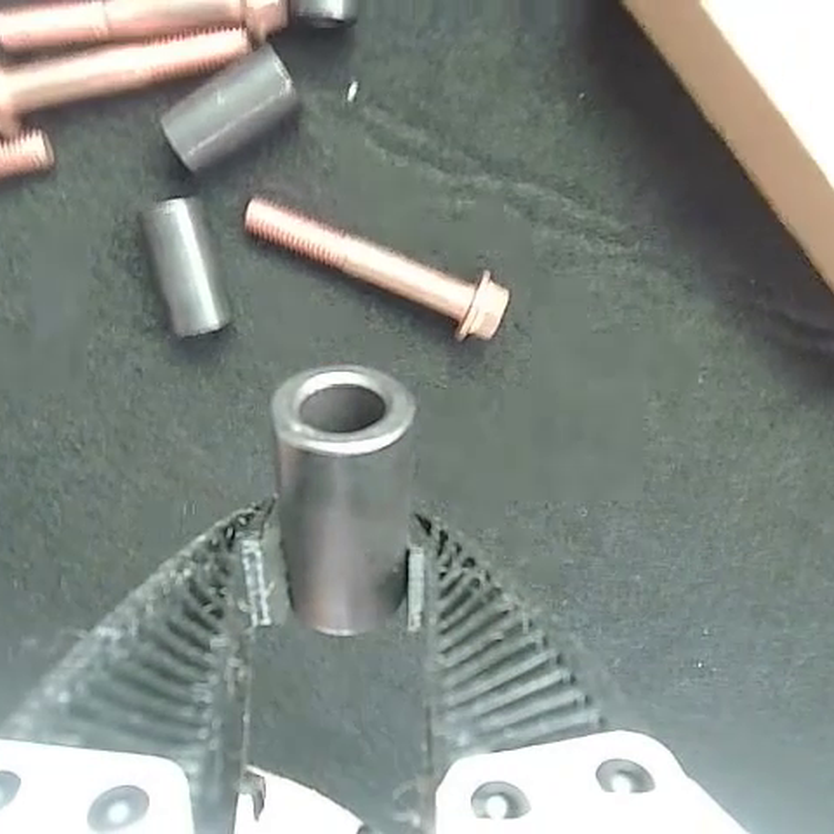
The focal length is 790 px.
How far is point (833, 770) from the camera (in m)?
0.269
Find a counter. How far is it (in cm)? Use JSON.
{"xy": [645, 522], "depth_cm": 24.9}
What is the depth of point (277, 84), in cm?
20.4
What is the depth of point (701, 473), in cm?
24.6
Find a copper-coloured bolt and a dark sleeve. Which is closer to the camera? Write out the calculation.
Copper-coloured bolt: pixel (374, 264), depth ≈ 22.2 cm
Dark sleeve: pixel (341, 454), depth ≈ 10.3 cm
Comparison: 10.3 < 22.2
Closer: dark sleeve
